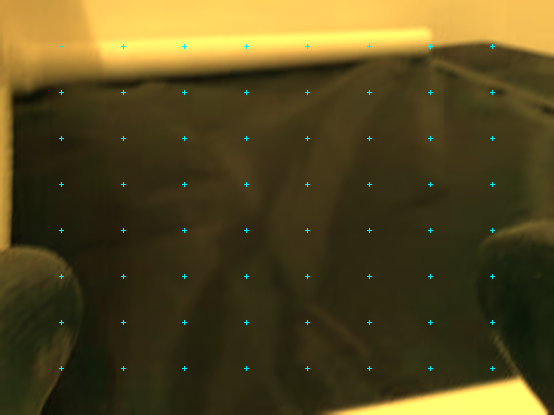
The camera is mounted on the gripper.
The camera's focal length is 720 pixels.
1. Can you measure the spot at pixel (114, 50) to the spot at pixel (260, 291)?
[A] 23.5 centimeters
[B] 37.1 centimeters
[B]
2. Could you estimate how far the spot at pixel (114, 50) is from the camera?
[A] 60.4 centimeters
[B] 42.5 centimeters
[A]
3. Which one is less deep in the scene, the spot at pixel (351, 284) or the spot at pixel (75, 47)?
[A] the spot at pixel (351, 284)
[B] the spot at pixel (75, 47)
[A]
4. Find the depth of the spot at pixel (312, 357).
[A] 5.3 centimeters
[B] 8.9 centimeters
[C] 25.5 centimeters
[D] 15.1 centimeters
[C]
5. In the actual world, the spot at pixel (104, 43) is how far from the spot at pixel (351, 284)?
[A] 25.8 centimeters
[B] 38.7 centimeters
[B]
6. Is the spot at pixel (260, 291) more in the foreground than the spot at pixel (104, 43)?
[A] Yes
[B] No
[A]
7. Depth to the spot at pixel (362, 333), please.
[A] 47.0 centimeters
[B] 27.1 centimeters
[B]
